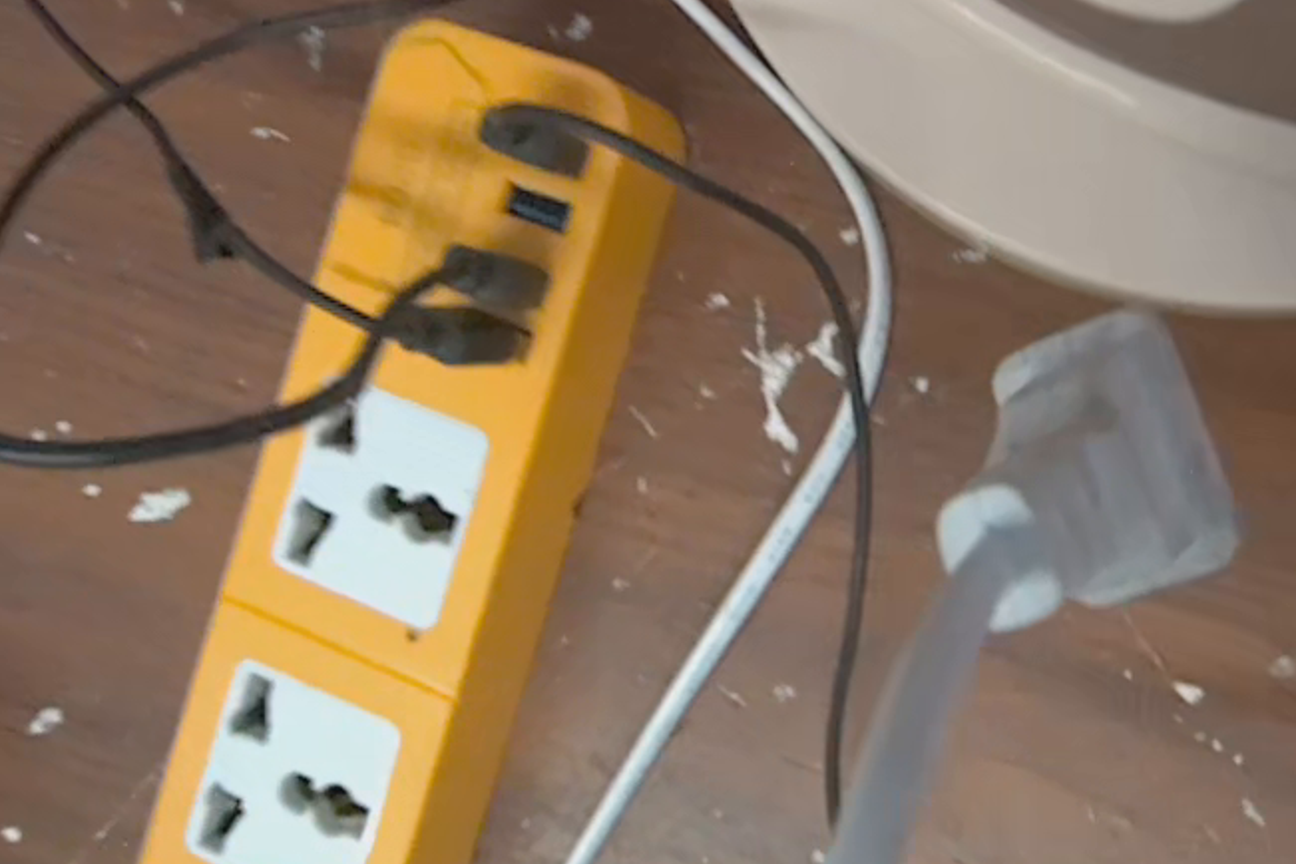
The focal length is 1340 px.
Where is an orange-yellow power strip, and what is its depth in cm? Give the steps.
Position in the image: (399, 550)
Edges: (257, 478), (560, 569)
Apparent size = sqrt((560 - 257)^2 + (569 - 478)^2) = 316 px
Physical size ≈ 5.6 cm
Distance from the camera = focal length * physical size / apparent size = 1340 * 5.6 / 316 = 23.7 cm
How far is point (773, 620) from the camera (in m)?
0.249
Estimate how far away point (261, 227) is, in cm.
27.7
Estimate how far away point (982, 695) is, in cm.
24.0
